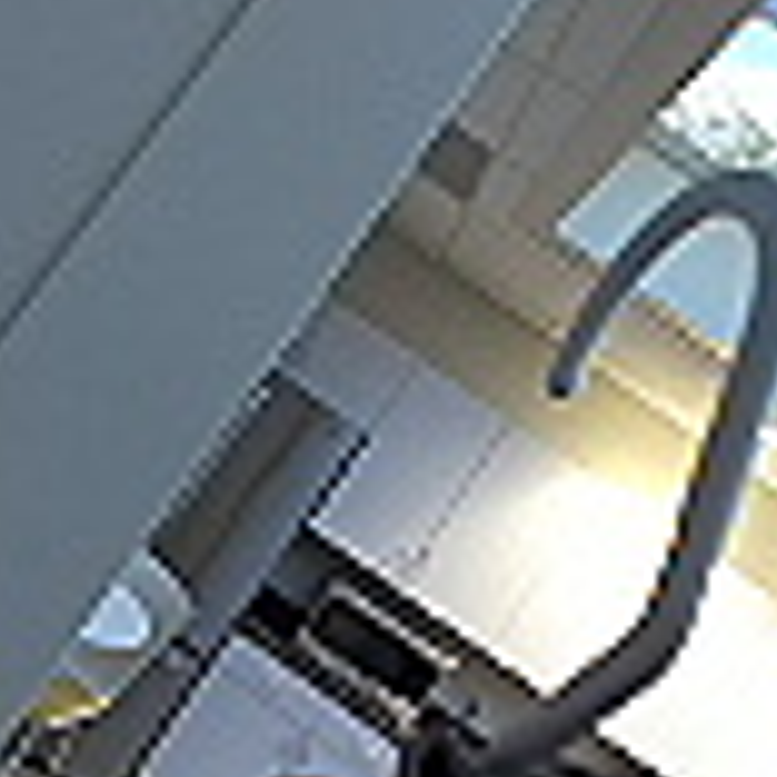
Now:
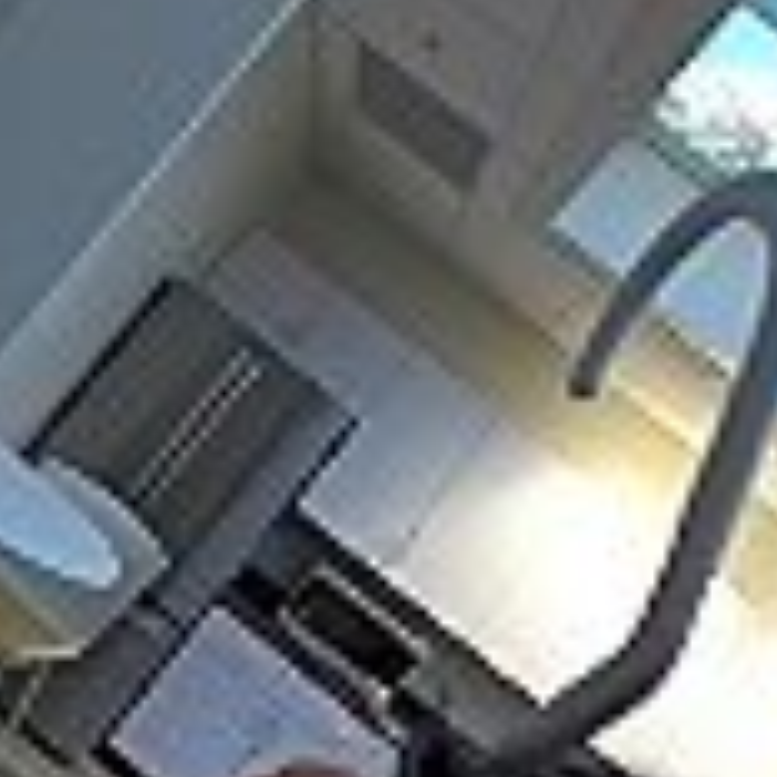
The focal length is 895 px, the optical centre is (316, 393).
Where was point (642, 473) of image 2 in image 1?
[651, 468]
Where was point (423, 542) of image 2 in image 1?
[438, 555]
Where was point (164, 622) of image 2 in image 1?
[184, 655]
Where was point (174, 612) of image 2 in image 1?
[195, 644]
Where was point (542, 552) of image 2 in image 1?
[560, 559]
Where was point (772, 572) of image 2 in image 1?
out of view
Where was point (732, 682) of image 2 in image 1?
[760, 681]
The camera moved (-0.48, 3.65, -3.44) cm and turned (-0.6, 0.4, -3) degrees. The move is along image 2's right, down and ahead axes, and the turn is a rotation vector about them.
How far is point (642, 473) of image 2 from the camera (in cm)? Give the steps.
Match in image 1: (651, 468)
Lens distortion: small
Corrected for the turn = (651, 468) rotated by (0.6, -0.4, 3) degrees = (639, 476)
Disparity in x = 639 - 642 = -3 px, too small to triangulate
Depth ~ 434.4 cm
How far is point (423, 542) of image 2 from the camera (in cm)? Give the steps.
Match in image 1: (438, 555)
Lens distortion: small
Corrected for the turn = (438, 555) rotated by (0.6, -0.4, 3) degrees = (423, 551)
Disparity in y = 551 - 542 = 9 px, too small to triangulate
Depth ~ 423.6 cm
